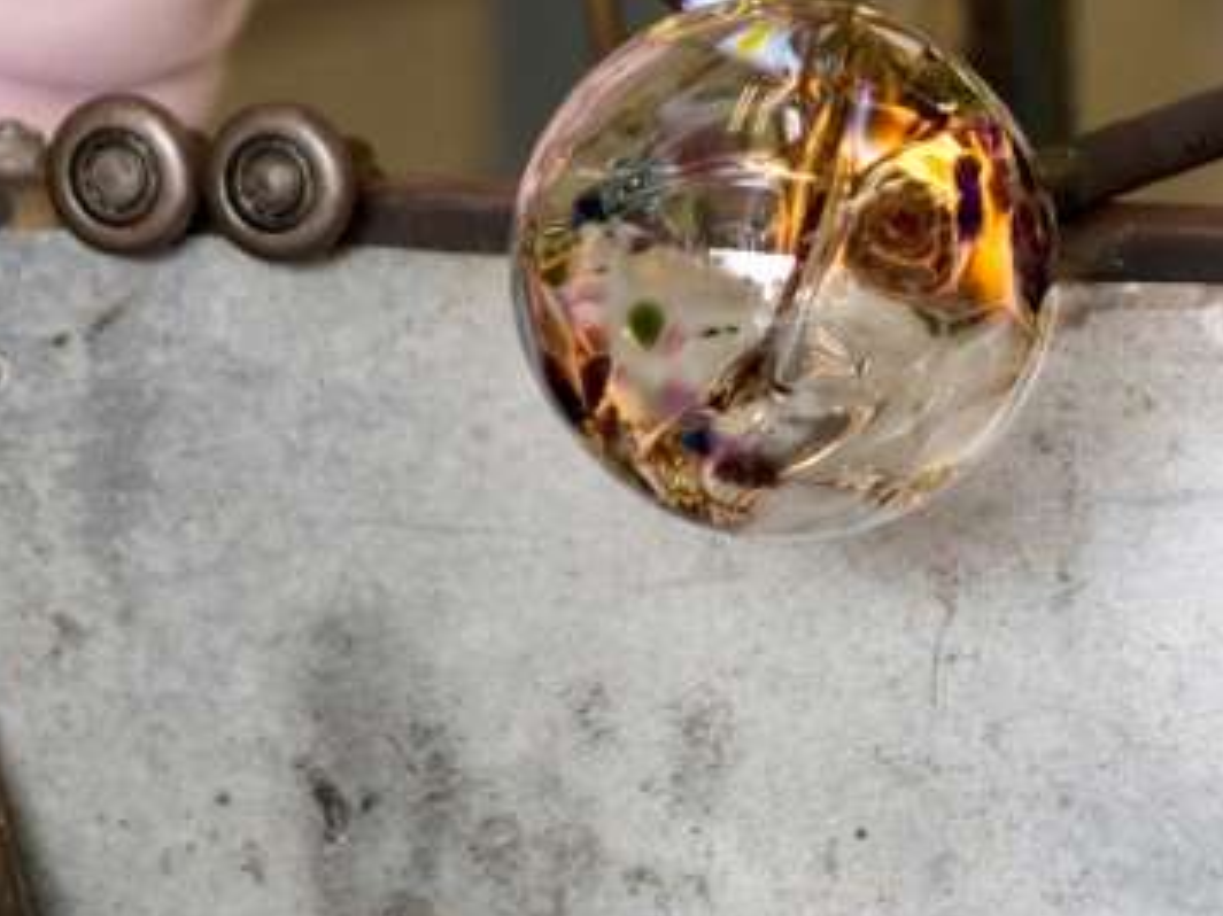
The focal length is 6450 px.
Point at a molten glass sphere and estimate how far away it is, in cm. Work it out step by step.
Pixel: (783, 266)
Edge pixels: (577, 94), (983, 439)
Size in the image = √((983 - 577)² + (439 - 94)²) = 533 px
Actual size ≈ 15.1 cm
Distance from the camera = focal length · actual size / size in the image = 6450 · 15.1 / 533 = 182.7 cm
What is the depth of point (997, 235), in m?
1.840
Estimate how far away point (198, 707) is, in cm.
209.5
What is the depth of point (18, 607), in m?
2.111
